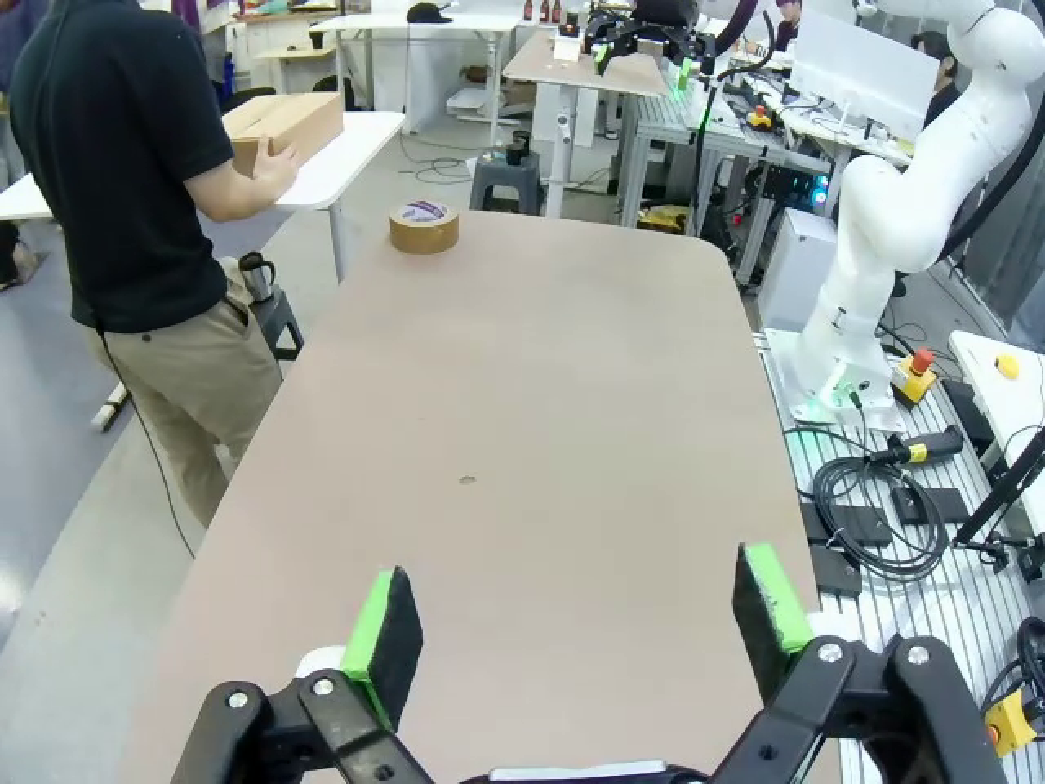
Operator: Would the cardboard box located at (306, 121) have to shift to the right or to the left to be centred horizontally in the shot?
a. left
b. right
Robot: b. right
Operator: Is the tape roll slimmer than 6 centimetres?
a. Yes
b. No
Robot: b. No
